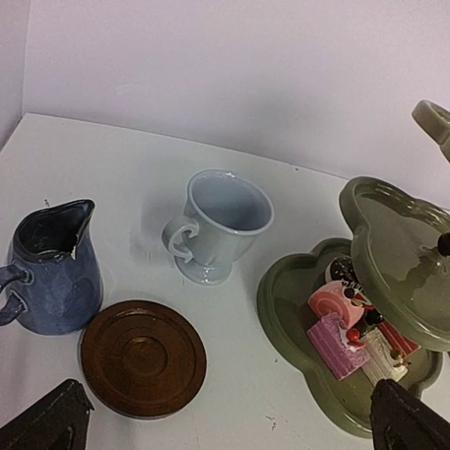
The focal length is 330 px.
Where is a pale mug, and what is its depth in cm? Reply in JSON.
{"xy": [228, 211], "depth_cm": 35.4}
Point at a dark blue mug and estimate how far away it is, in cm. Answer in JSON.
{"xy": [49, 280], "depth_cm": 22.0}
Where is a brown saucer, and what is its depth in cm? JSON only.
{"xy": [144, 356], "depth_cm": 26.9}
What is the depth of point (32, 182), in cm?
35.8
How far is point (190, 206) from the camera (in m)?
0.292
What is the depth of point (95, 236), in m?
0.343
